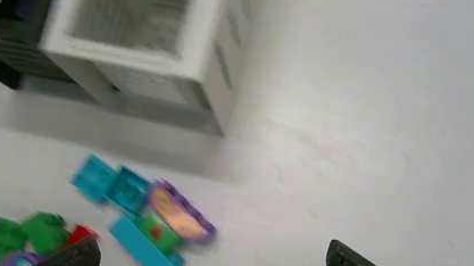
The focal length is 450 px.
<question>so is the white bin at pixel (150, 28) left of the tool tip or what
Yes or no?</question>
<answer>Yes.</answer>
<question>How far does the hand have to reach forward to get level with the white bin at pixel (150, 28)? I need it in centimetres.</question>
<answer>28.4 cm.</answer>
